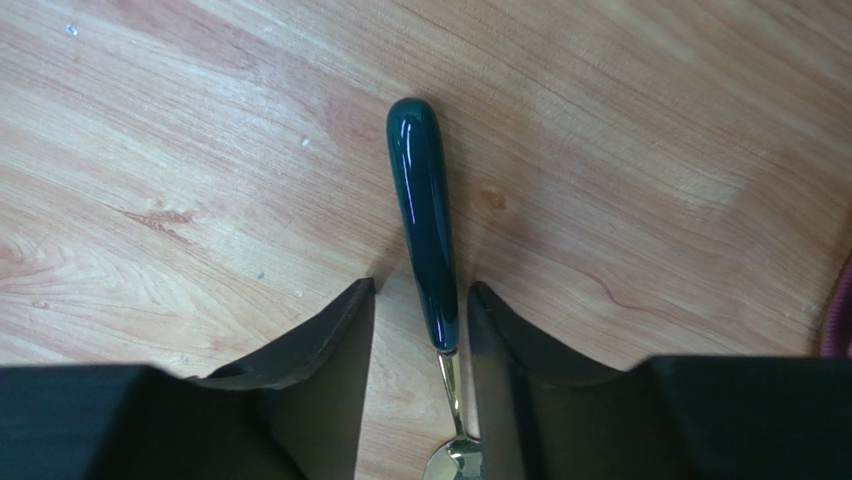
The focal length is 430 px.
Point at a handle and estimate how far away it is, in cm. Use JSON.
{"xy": [415, 147], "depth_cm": 11.9}
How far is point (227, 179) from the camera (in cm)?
13.8
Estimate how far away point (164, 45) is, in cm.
12.2
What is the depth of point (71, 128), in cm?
13.4
